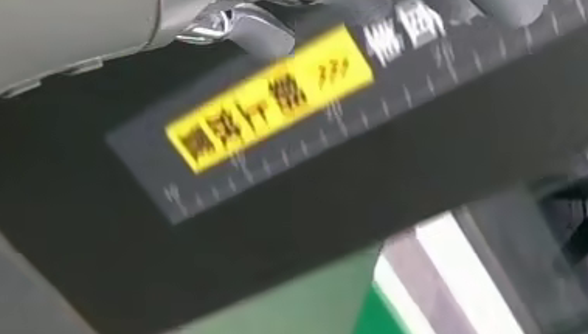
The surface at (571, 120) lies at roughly 20.7 centimetres from the camera.
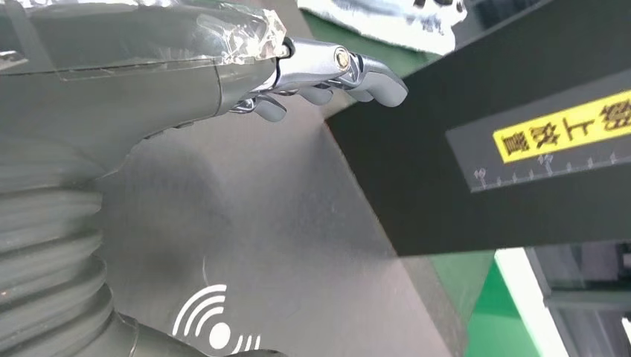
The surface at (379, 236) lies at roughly 25.7 centimetres from the camera.
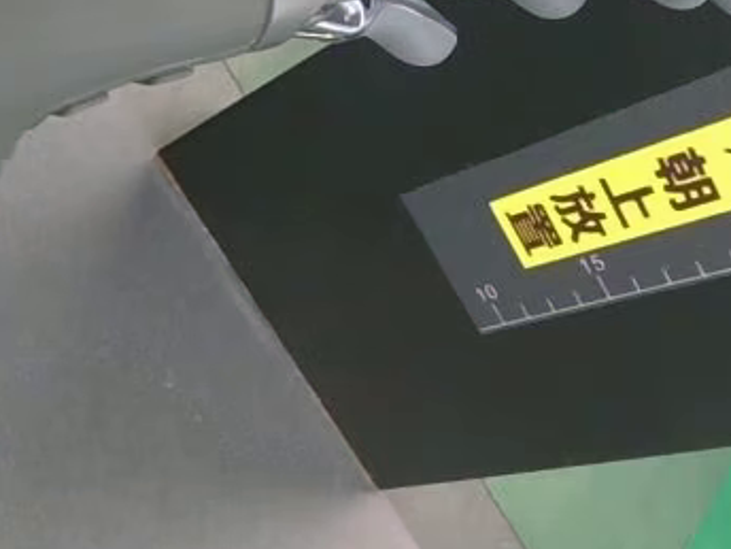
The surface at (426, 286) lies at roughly 24.9 centimetres from the camera.
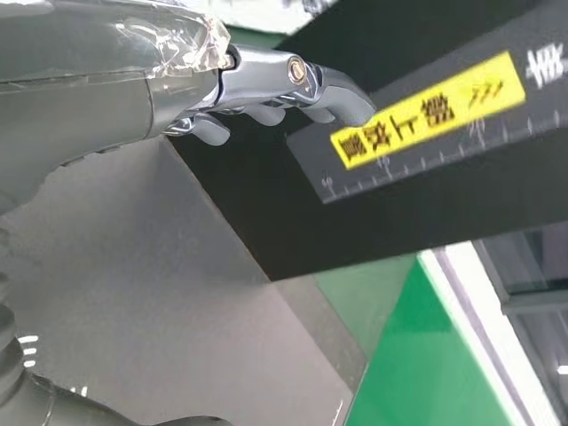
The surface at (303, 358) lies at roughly 28.8 centimetres from the camera.
